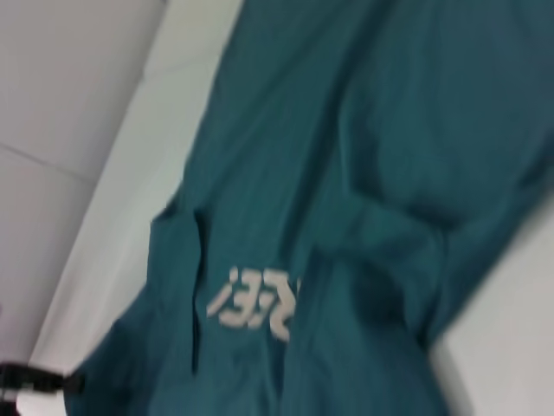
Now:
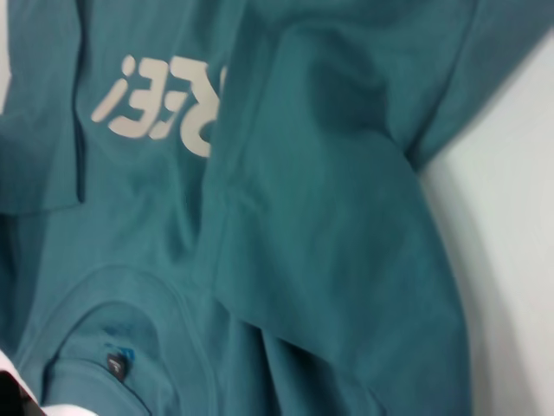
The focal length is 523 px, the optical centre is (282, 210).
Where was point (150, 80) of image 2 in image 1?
[248, 285]
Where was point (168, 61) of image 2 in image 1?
[262, 271]
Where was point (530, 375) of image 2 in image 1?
out of view
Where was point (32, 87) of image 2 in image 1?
[163, 289]
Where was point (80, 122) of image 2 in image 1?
[197, 314]
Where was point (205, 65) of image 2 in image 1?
[287, 274]
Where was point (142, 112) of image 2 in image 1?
[242, 308]
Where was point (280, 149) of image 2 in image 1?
[336, 335]
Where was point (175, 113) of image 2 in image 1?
[265, 309]
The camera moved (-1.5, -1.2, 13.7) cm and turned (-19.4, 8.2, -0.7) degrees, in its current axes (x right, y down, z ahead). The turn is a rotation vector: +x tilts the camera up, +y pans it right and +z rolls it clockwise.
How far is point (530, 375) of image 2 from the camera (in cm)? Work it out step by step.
Match in image 1: out of view, so can't triangulate
Estimated depth: about 19.7 cm
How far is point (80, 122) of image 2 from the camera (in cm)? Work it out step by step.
Match in image 1: (197, 314)
Lens distortion: small
With the camera's turn undone = (197, 314) rotated by (19.4, -8.2, 0.7) degrees = (118, 134)
Disparity in x = 118 - 80 = 38 px
Pixels from centre = 118 - 282 = -164 px
Depth = (focal length * move right - pixels from centre * move ahead) / disparity = (523 * (-1.5) - (-164) * 13.7) / 38 = (-784.5 - (-2246.8)) / 38 = 1462.3 / 38 = 38.5 cm
